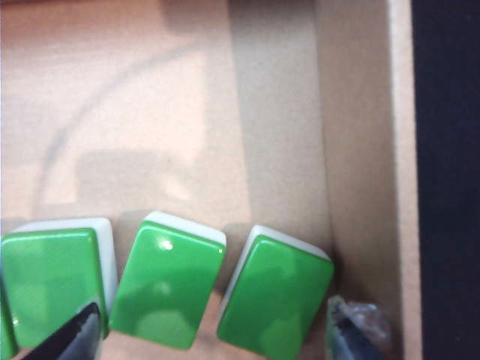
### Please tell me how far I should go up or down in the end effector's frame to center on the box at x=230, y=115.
It's 0.035 m up in the gripper's frame.

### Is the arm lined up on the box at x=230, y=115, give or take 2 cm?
No

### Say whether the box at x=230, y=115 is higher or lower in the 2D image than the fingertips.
The box at x=230, y=115 is higher in the 2D image.

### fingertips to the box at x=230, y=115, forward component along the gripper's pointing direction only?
About 0.069 m along the axis.

